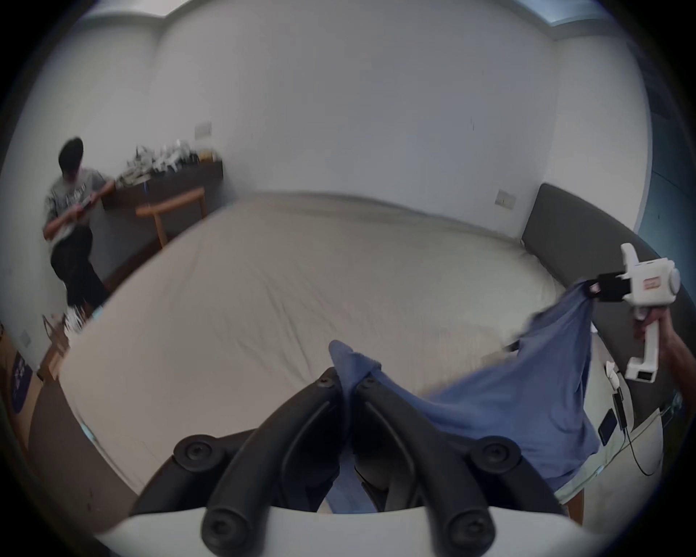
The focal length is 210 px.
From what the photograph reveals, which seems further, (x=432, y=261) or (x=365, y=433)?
(x=432, y=261)

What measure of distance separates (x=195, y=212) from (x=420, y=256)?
1.257 metres

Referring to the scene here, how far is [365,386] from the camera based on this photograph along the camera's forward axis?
86mm

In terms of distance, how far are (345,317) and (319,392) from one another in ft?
1.258

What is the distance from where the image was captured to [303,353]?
14.93 inches

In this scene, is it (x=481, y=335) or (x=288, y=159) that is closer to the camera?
(x=481, y=335)

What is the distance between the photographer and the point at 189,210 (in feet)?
3.050

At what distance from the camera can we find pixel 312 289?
1.735 feet

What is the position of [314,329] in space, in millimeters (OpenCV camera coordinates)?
(-72, 107, 428)

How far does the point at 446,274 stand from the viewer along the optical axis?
66.3 centimetres

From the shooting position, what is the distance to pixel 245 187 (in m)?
1.223

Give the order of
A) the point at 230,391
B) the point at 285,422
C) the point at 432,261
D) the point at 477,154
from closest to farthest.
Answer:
the point at 285,422 < the point at 230,391 < the point at 432,261 < the point at 477,154

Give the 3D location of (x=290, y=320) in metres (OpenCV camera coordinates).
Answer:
(-0.128, 0.090, 0.439)

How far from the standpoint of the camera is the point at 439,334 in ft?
1.467

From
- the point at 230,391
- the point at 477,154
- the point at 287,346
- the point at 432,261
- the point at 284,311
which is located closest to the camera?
the point at 230,391

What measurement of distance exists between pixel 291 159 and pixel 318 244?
2.507 feet

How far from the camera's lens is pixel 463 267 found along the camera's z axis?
72.0cm

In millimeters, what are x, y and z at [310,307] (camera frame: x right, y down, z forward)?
(-90, 66, 477)

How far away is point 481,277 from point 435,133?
34.32 inches

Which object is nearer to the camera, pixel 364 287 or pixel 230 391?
pixel 230 391

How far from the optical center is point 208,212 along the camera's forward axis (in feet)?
4.401

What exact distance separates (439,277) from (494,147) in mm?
1049

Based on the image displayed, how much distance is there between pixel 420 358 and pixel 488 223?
4.195ft
